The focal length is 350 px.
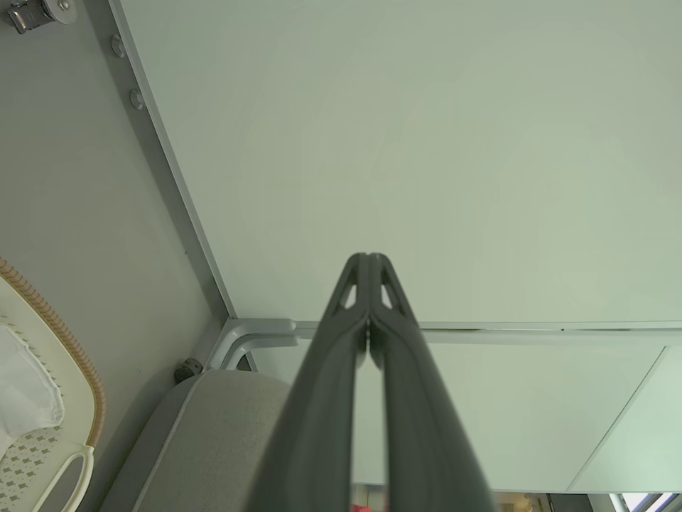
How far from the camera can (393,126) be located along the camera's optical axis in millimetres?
599

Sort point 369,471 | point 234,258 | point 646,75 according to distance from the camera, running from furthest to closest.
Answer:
point 369,471 → point 234,258 → point 646,75

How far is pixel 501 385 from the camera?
39.13 inches

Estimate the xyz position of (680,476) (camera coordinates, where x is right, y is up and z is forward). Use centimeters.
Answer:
(127.7, -83.3, 118.3)

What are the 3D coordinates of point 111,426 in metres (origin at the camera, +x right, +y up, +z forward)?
(-0.414, -0.308, 0.636)

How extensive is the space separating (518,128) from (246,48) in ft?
1.559

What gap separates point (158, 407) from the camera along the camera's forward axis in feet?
2.257

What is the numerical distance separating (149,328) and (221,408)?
0.764 feet

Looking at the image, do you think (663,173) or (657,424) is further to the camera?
(657,424)

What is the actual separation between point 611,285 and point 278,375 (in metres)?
0.932

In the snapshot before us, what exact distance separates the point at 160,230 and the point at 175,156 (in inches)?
6.90

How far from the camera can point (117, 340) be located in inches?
25.59

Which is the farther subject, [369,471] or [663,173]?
[369,471]

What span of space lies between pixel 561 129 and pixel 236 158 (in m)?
0.592

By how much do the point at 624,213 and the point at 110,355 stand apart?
101.2cm

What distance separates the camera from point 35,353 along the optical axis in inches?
15.72

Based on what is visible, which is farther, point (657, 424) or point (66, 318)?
point (657, 424)

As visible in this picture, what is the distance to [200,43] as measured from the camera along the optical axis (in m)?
0.552

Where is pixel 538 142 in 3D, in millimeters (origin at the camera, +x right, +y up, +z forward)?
(350, 201, 582)

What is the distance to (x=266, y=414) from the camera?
2.121 feet

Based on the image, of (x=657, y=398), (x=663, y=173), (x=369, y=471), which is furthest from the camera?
(x=369, y=471)

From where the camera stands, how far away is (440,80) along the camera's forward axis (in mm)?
543

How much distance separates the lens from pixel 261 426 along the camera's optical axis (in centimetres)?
62.6
